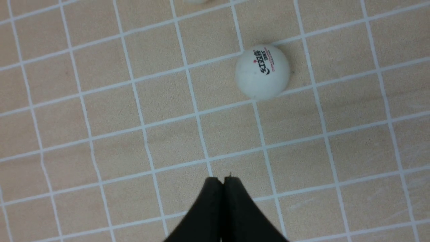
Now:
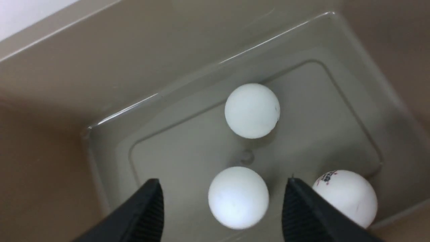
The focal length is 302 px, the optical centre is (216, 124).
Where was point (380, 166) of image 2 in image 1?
out of view
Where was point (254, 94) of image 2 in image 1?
out of view
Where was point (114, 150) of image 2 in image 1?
out of view
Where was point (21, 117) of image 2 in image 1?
out of view
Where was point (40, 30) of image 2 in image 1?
out of view
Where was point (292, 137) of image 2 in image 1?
out of view
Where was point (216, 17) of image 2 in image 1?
out of view
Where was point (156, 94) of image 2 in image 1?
out of view
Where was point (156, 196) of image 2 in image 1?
on the gripper
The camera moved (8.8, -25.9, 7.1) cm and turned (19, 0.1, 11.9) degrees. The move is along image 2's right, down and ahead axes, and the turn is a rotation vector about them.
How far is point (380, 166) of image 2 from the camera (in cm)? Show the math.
Match in image 1: out of view, so can't triangulate
Depth by eye ≈ 22.0 cm
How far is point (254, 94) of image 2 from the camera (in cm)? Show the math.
Match in image 1: out of view, so can't triangulate
Depth by eye ≈ 21.0 cm
